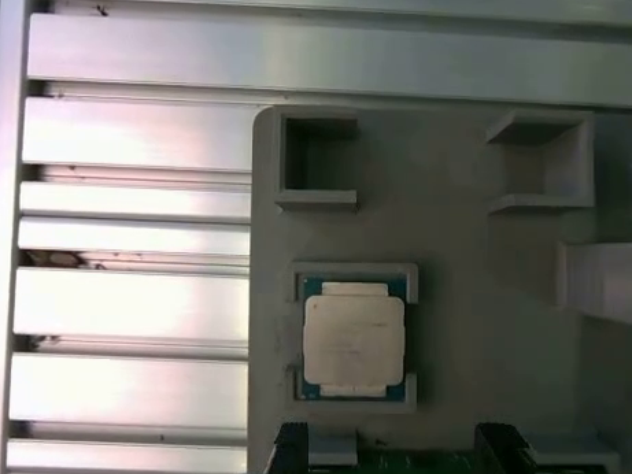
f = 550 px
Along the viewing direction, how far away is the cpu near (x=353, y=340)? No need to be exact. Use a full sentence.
In this image, the depth of the cpu near (x=353, y=340) is roughly 231 mm.
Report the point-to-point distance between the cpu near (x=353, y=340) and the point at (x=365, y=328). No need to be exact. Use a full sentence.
A string stretched from the cpu near (x=353, y=340) to the point at (x=365, y=328) would measure 7 mm.
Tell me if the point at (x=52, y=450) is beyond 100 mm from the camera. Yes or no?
Yes
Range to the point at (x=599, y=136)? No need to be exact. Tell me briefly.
The scene depth at the point at (x=599, y=136) is 242 mm.
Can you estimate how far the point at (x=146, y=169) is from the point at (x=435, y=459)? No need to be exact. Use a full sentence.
The point at (x=435, y=459) and the point at (x=146, y=169) sit about 187 mm from each other.
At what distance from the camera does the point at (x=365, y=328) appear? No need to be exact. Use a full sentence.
Along the camera's viewing axis, the point at (x=365, y=328) is 231 mm out.
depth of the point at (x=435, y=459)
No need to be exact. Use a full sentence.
The camera is separated from the point at (x=435, y=459) by 235 mm.
